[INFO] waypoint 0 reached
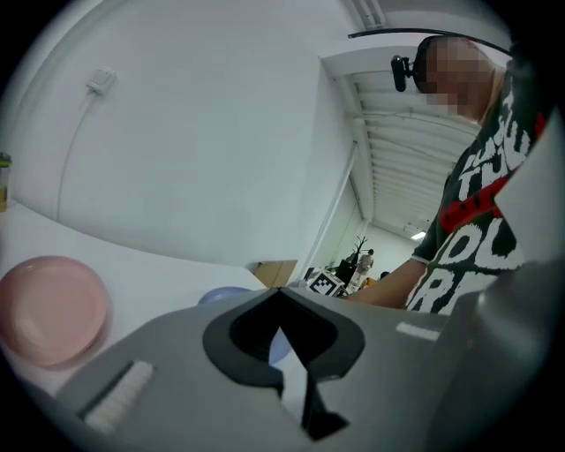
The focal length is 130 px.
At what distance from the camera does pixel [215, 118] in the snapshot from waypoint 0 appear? 44.2 centimetres
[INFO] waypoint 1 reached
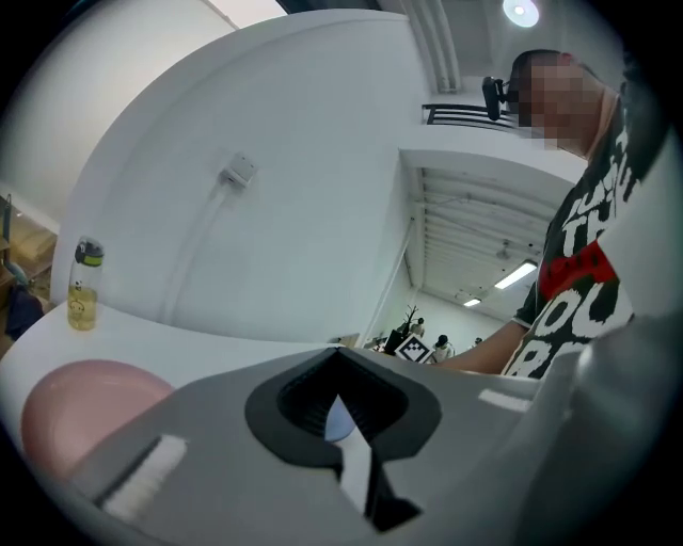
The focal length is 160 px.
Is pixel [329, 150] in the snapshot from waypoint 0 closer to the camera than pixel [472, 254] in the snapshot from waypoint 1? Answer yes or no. Yes
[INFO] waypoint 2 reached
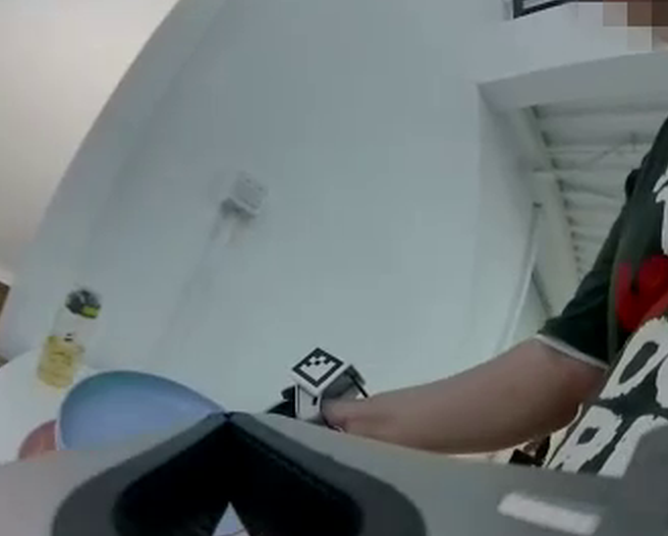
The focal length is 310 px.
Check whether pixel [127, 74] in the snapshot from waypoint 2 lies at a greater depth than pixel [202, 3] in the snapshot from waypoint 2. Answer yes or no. No
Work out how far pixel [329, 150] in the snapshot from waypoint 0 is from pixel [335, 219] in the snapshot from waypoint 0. 134.2 centimetres
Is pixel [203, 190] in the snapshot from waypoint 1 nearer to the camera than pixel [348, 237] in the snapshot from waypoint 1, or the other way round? Pixel [203, 190] in the snapshot from waypoint 1
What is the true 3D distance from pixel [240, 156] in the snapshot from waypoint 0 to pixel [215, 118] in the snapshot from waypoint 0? 20.6 centimetres
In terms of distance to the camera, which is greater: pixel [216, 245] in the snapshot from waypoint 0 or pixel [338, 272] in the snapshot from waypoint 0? Pixel [338, 272] in the snapshot from waypoint 0
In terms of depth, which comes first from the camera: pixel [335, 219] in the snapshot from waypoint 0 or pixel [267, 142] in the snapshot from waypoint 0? Pixel [267, 142] in the snapshot from waypoint 0
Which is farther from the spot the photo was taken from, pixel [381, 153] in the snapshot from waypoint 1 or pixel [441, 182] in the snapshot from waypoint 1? Pixel [441, 182] in the snapshot from waypoint 1
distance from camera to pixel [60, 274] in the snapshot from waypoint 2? 42.8 centimetres
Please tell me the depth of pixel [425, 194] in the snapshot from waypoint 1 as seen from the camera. 184.4 centimetres
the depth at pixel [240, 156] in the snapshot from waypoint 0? 59.1 centimetres
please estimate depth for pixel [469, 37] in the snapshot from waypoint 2 136.8 centimetres
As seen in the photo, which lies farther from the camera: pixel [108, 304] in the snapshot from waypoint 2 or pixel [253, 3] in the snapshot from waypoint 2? Pixel [253, 3] in the snapshot from waypoint 2
